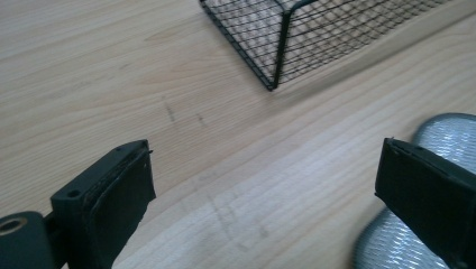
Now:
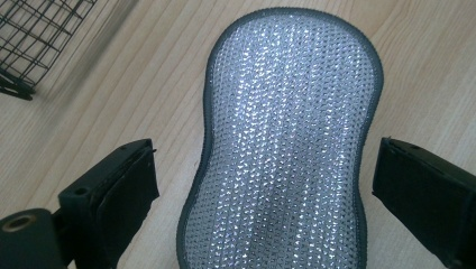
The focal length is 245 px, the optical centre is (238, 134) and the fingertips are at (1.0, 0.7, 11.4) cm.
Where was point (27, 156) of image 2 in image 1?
[242, 124]
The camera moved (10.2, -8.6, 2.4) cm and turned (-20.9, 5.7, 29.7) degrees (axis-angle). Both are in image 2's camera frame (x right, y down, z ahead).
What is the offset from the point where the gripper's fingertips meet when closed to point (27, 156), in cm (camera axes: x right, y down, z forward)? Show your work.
Same point in image 1: (242, 124)
Lens distortion: small
Without the rotation = (242, 124) rotated by (20.9, -5.7, -29.7) degrees = (187, 39)
Shift in x = 187 - 27 = 160 px
Pixels from centre = 187 - 238 = -51 px
Depth = (focal length × move right - pixels from centre × move ahead) / shift = (245 × 10.2 - (-51) × 2.4) / 160 = (2499 - (-122.4)) / 160 = 2621.4 / 160 = 16.4 cm
Right of the camera ≈ -14.3 cm
Down from the camera ≈ 1.5 cm
From the fingertips = (right, down, depth) - fingertips = (-14.3, 1.5, 16.4) - (1.0, 0.7, 11.4) = (-15.3, 0.8, 5.0) cm
Between the fingers? no
